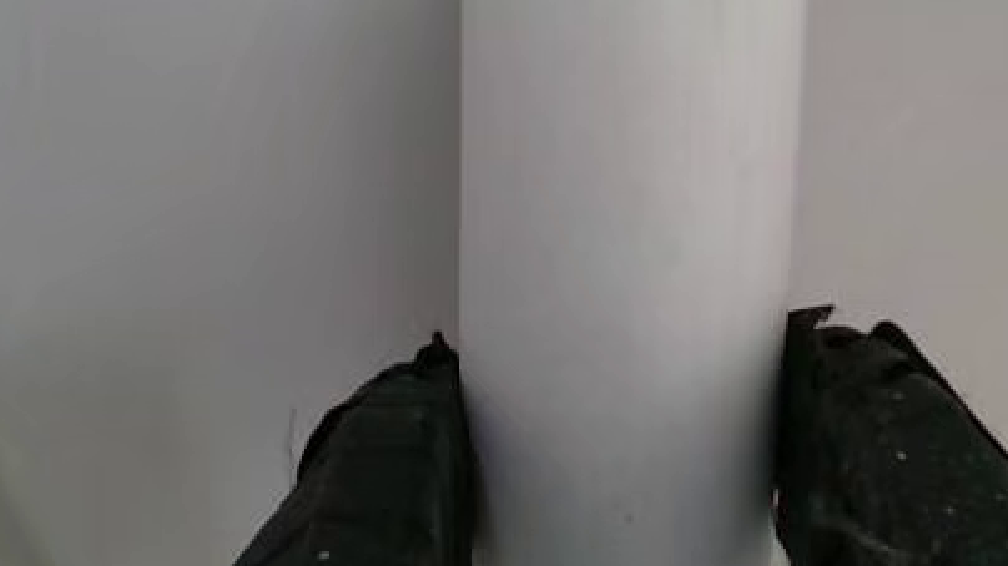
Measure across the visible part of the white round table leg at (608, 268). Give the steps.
Actual size ≈ 2.8 cm
Endpoints: (459, 266), (786, 271)
Size in the image = sqrt((786 - 459)^2 + (271 - 266)^2) = 327 px
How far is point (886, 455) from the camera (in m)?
0.07
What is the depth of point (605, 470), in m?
0.09
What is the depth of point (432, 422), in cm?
8.3
